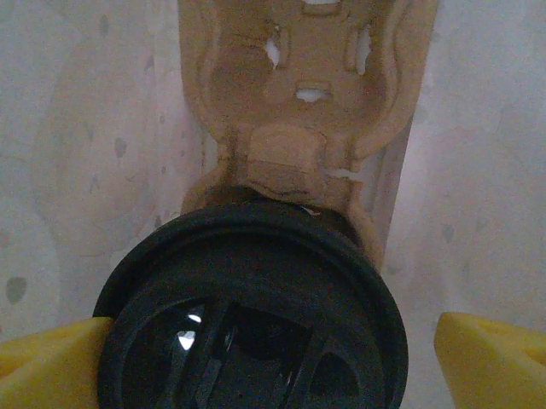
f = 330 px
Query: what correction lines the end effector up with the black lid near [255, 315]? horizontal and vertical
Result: Left 6 millimetres and up 9 millimetres.
